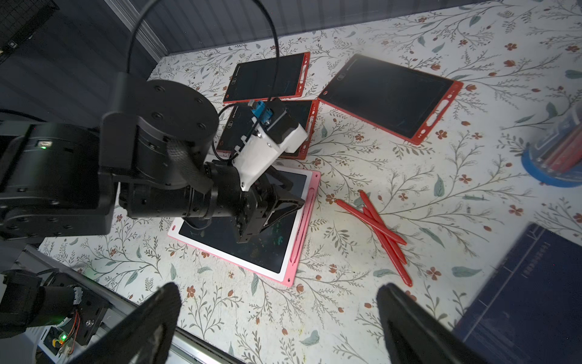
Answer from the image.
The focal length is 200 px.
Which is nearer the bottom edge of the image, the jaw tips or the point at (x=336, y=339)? The point at (x=336, y=339) is closer to the bottom edge than the jaw tips.
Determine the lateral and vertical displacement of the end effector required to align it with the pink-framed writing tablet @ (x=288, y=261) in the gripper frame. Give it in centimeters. It's 0.7 cm right and 16.8 cm down in the gripper's frame.
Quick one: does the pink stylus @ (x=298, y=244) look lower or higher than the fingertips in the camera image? In the camera image, the pink stylus @ (x=298, y=244) appears higher than the fingertips.
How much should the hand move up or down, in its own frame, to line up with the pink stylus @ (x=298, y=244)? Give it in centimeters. The TCP, moving up or down in gripper coordinates to center on the pink stylus @ (x=298, y=244), needs to go 15.0 cm down.
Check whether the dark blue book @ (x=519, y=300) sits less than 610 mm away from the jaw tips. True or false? True.
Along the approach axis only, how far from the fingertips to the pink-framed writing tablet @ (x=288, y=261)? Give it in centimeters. 17.5 cm or so.
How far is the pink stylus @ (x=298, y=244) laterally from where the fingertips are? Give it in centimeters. Estimate: 2.4 cm right.
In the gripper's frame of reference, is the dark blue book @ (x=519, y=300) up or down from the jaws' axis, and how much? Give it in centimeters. The up/down offset of the dark blue book @ (x=519, y=300) from the tool axis, in the tool frame, is 12.4 cm down.
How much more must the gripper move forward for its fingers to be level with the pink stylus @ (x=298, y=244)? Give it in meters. Estimated 0.190 m.
